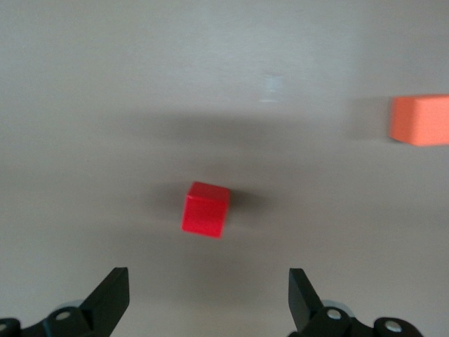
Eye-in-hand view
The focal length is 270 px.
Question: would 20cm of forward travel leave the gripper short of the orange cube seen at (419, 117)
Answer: no

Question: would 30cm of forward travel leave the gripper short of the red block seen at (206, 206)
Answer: no

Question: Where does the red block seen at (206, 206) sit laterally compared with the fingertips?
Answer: Estimate: 1.3cm left.

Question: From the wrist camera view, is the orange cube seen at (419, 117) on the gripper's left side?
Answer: no

